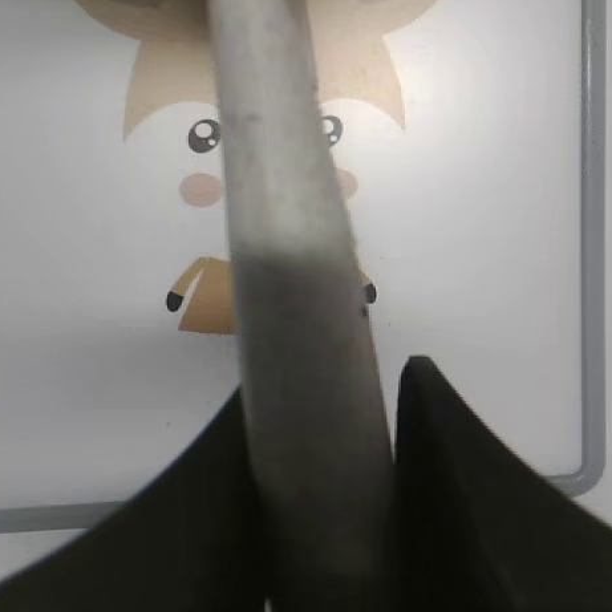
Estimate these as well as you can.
How far is the handle near <288, 270> displaced sideways from the gripper fingers in cm?
left 0.8 centimeters
Homework: in the wrist camera image, how far above or below the gripper axis is the handle near <288, 270> in cm?
up 3.8 centimeters
Estimate the camera's range to the handle near <288, 270>. (Unit: cm)
8.4 centimeters
